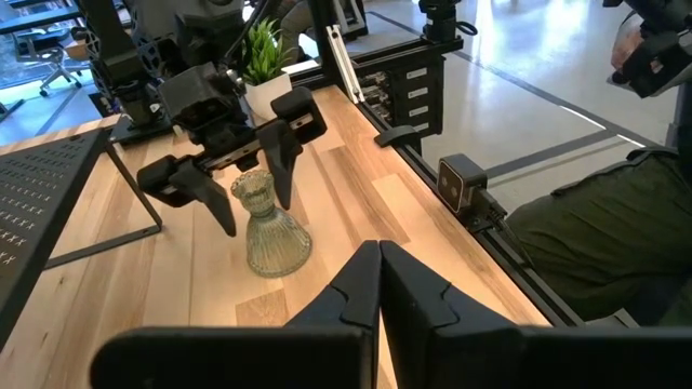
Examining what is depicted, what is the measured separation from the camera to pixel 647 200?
637mm

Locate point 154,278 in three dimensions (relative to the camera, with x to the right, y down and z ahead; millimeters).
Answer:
(-223, 92, 399)

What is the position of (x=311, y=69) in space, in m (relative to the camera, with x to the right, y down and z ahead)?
(-0.083, -0.293, 0.795)

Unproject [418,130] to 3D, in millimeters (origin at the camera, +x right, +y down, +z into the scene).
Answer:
(185, -180, 920)

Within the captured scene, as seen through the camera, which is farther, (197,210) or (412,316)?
(197,210)

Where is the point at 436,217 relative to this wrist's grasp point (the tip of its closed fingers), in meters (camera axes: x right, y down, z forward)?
(0.090, 0.003, 0.291)

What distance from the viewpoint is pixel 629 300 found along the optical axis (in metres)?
0.660

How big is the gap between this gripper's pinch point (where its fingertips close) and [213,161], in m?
0.286

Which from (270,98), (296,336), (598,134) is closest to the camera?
(296,336)

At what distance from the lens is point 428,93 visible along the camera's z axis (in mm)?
875

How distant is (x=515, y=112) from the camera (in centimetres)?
249.7

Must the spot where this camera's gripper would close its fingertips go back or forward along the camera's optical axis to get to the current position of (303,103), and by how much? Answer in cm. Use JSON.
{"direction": "forward", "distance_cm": 23.6}

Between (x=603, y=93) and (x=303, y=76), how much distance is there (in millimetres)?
2637

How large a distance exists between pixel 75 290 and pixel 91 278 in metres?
0.019

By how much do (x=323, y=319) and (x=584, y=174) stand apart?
7.290 feet

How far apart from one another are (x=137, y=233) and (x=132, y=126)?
36.6 cm

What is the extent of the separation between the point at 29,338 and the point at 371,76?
2.413 feet

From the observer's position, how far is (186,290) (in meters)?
0.376

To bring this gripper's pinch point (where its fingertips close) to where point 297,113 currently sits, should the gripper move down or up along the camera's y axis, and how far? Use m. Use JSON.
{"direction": "up", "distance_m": 0.103}

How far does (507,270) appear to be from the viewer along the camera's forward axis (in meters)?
0.328

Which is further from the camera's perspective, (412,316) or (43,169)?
(43,169)

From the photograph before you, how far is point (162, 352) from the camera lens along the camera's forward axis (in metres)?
0.035

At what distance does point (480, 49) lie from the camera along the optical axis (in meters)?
3.602

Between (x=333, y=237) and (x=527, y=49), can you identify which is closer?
(x=333, y=237)

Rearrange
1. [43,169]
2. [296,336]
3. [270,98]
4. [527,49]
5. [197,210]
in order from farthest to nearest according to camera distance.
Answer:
[527,49] → [270,98] → [197,210] → [43,169] → [296,336]

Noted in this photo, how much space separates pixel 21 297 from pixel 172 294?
0.181 m

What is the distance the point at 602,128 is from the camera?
7.141ft
